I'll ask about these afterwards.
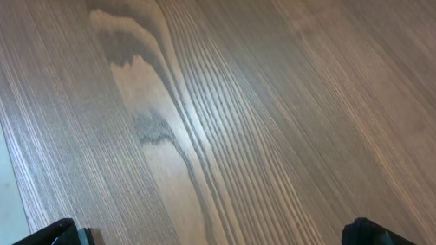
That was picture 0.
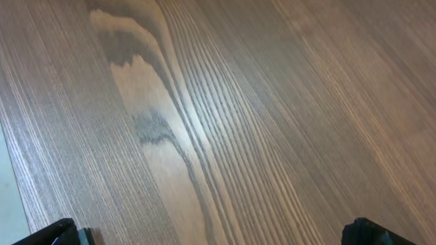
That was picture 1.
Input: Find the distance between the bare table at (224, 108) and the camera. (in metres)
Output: About 0.377 m
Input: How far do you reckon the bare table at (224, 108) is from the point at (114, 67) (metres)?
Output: About 0.158 m
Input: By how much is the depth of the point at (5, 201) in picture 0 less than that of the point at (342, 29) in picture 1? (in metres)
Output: 0.136 m
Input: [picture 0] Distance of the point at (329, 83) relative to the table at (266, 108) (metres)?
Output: About 0.106 m
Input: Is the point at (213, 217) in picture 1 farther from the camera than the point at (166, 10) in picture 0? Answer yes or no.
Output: No
